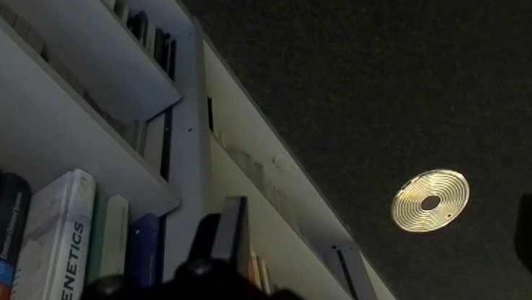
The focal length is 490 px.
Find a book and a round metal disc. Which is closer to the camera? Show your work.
Book: pixel (52, 256), depth ~ 54.1 cm
Round metal disc: pixel (430, 200), depth ~ 193.2 cm
Compare the depths: 54.1 < 193.2
Closer: book
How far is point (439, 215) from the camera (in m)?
1.984
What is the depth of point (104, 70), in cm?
92.8
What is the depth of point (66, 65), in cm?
91.0
